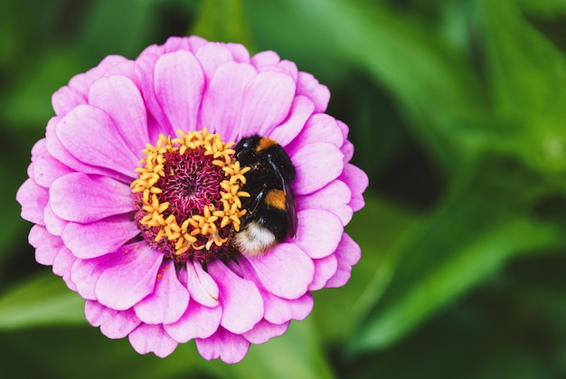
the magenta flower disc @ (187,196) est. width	5.5 cm
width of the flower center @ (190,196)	2.0 cm
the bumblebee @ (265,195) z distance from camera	17.3 cm
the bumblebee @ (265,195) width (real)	0.9 cm
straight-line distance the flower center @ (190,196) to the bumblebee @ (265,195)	2.0 cm
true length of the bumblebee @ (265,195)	1.9 cm
